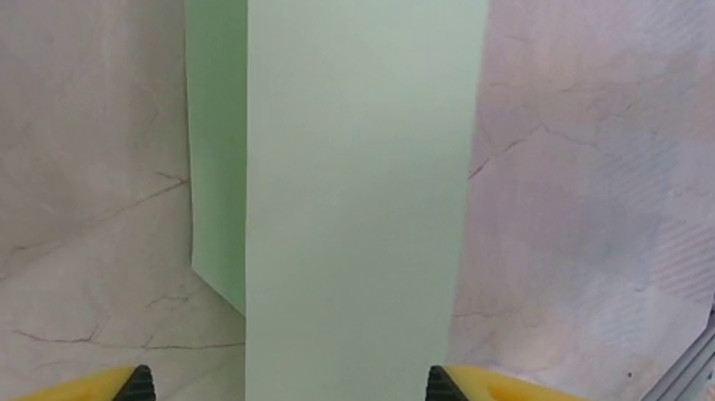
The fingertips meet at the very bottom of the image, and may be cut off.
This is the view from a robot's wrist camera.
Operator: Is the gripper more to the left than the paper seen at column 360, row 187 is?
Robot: yes
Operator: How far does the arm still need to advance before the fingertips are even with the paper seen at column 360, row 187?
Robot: About 7.8 centimetres along the axis.
